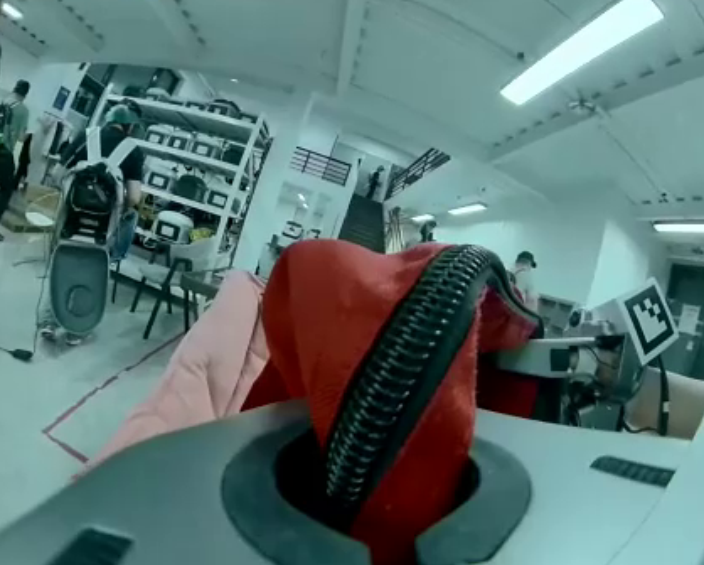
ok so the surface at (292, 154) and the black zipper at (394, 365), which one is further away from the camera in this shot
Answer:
surface at (292, 154)
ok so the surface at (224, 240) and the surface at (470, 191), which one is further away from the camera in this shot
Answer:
surface at (470, 191)
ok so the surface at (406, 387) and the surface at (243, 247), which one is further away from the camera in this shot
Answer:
surface at (243, 247)
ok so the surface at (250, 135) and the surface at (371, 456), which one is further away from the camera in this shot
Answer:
surface at (250, 135)
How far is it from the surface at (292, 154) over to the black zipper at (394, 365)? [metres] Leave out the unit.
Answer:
2.97
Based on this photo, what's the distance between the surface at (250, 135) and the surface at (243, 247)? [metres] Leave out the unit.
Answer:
1.15
